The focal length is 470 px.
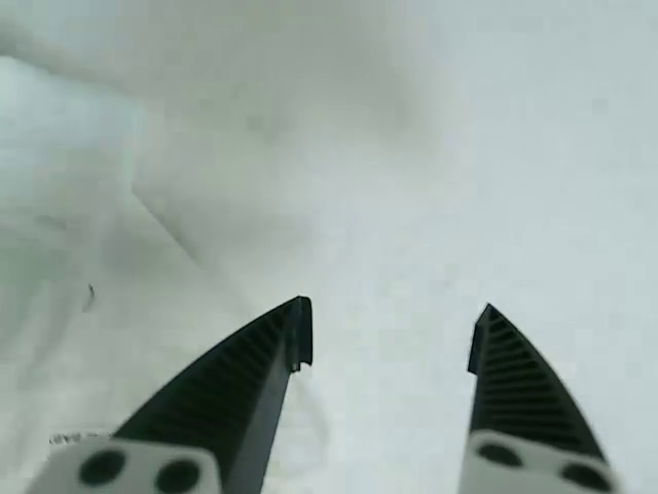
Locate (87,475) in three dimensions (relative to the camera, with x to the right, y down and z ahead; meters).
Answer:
(-0.035, 0.035, 0.070)

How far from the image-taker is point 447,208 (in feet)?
0.60

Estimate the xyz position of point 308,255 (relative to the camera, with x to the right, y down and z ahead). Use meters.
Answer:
(-0.006, 0.006, 0.187)

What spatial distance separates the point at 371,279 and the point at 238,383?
0.329 feet

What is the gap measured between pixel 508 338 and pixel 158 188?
13.5cm

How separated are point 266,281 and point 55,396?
3.97 inches

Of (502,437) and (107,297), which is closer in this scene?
(502,437)

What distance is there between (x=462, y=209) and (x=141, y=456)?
14.4 centimetres

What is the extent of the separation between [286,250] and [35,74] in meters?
0.11

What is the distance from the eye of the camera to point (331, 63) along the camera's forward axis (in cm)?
17.7

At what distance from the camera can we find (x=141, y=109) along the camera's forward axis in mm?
175

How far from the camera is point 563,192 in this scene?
0.18 metres

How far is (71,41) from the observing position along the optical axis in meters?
0.17

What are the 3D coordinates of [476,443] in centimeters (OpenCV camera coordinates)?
(2.6, 3.4, 7.9)

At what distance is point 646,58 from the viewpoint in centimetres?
17.6

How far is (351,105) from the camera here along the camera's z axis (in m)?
0.18

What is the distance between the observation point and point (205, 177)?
180mm

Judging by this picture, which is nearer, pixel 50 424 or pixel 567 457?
pixel 567 457

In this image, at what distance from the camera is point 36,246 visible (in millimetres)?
182

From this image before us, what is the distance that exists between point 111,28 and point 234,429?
15.3 cm

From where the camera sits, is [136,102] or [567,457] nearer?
[567,457]
